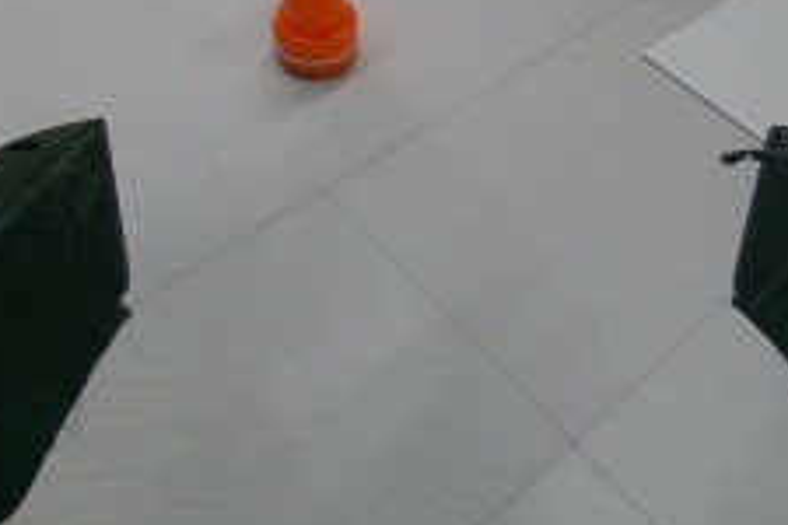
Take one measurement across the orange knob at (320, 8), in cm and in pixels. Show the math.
True span ~ 2.2 cm
Edges: (278, 8), (351, 8)
Span in pixels = 351 - 278 = 73 px
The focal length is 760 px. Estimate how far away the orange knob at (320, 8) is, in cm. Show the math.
Depth = focal length * true span / span in pixels = 760 * 2.2 / 73 = 22.9 cm
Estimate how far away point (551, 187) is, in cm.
21.0
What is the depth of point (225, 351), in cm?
17.9
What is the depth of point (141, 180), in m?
0.21
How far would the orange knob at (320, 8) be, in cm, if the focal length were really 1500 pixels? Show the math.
Depth = focal length * true span / span in pixels = 1500 * 2.2 / 73 = 45.2 cm
